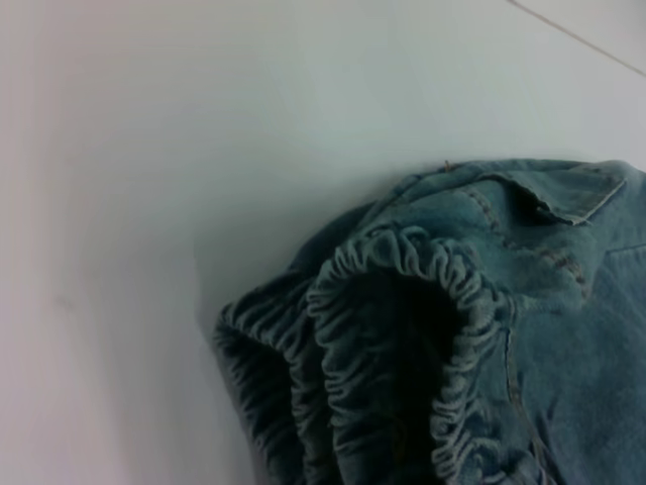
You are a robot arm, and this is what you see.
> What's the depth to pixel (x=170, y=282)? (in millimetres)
Approx. 202 mm.
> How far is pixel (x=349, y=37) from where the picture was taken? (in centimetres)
Approx. 31.9 cm.
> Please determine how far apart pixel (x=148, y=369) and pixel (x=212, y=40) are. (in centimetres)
Approx. 13.9 cm.
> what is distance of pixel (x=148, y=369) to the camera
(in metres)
Approx. 0.187 m.
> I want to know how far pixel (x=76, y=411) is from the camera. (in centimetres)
Approx. 17.0 cm.
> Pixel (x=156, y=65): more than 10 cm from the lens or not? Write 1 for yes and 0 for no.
1
